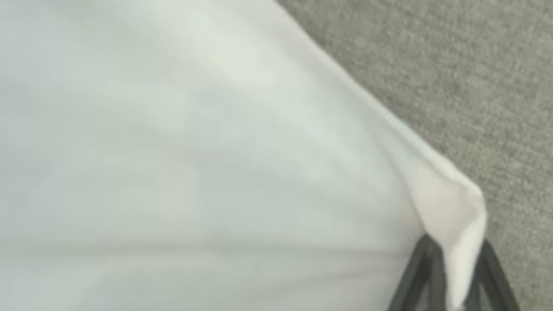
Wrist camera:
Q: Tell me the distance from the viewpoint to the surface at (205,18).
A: Approximately 9.7 cm
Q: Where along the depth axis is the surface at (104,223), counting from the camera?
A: Approximately 10.2 cm
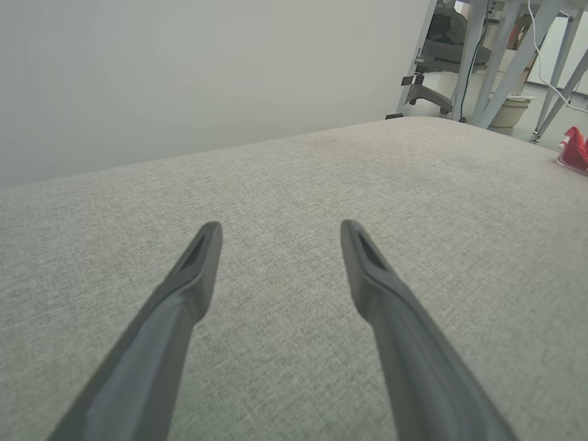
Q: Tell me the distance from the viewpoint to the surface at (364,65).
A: Approximately 59.4 cm
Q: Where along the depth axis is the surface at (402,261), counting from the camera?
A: Approximately 15.8 cm
